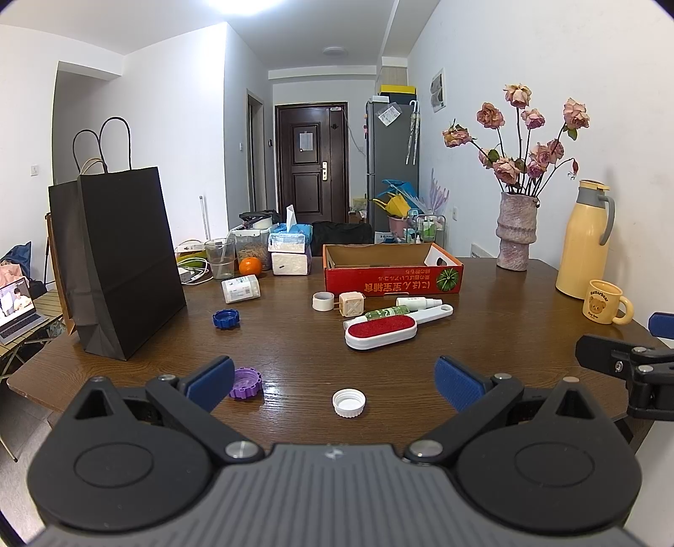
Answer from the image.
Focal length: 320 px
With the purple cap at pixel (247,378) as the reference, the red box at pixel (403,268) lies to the right in the picture.
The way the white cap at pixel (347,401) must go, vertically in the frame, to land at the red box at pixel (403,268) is up.
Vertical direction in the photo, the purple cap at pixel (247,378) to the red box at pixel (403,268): up.
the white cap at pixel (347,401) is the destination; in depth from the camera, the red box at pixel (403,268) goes closer
